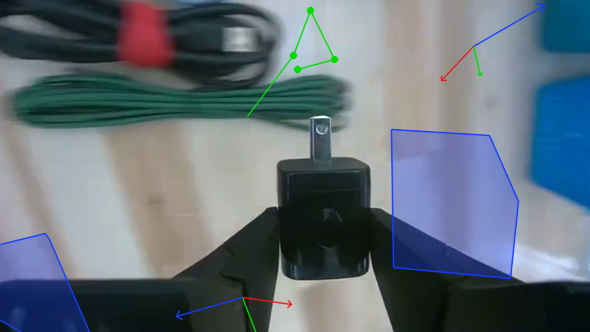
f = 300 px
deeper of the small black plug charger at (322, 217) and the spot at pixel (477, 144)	the spot at pixel (477, 144)
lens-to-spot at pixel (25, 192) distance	0.152 m
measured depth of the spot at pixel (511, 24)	0.237 m
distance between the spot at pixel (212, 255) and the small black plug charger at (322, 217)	0.039 m
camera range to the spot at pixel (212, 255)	0.069 m
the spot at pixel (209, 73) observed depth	0.160 m
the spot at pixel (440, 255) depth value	0.069 m
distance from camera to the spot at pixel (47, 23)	0.124 m
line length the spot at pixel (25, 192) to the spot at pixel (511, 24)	0.346 m
